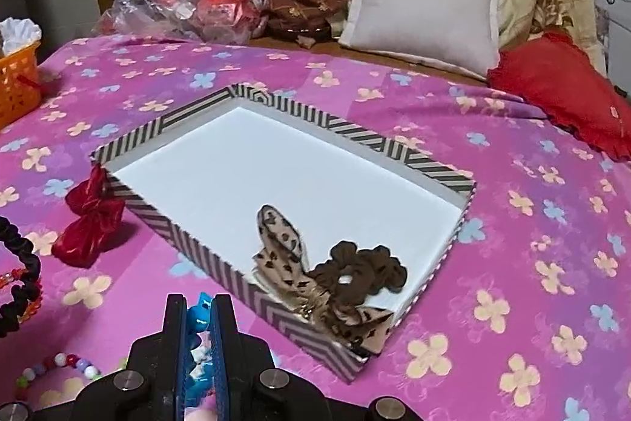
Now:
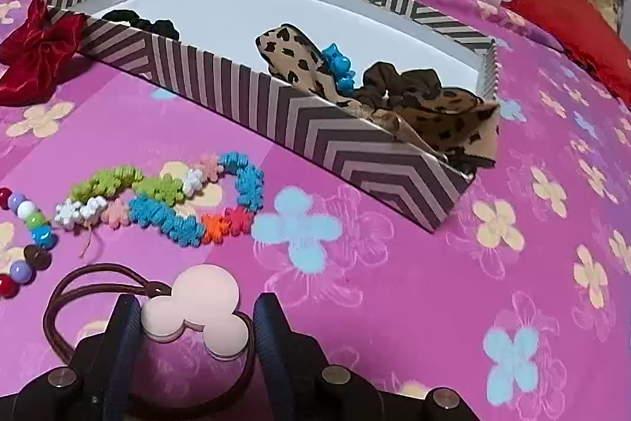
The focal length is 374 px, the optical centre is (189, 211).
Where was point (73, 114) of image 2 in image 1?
[112, 289]
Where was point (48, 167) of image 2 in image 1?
[100, 336]
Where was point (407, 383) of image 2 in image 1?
out of view
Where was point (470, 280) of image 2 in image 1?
hidden
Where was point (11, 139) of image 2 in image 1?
[68, 307]
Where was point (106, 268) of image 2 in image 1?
hidden
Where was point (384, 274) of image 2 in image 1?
hidden
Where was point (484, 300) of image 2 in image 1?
out of view
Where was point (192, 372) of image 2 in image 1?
out of view
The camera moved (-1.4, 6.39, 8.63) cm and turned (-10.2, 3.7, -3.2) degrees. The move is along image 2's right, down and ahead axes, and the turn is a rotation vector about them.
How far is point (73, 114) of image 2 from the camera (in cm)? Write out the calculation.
In image 1: (112, 289)
Lens distortion: too large to triangulate
Estimated depth: about 21.1 cm
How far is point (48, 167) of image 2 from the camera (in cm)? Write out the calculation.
In image 1: (100, 336)
Lens distortion: too large to triangulate
Estimated depth: about 18.3 cm
